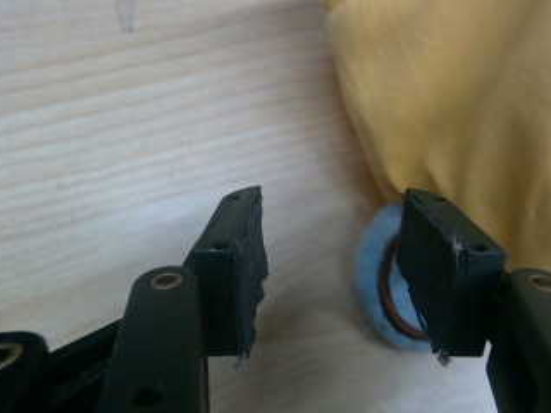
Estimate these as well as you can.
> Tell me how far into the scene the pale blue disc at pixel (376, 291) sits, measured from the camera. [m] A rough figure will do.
about 0.13 meters
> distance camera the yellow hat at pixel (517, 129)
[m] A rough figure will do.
about 0.11 meters
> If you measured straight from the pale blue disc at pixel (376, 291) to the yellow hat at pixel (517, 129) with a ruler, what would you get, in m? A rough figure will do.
about 0.07 meters
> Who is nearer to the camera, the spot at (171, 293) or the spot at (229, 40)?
the spot at (171, 293)
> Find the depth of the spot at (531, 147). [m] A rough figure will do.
about 0.11 meters
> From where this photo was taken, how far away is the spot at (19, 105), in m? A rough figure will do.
about 0.16 meters
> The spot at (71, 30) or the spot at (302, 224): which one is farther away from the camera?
the spot at (71, 30)
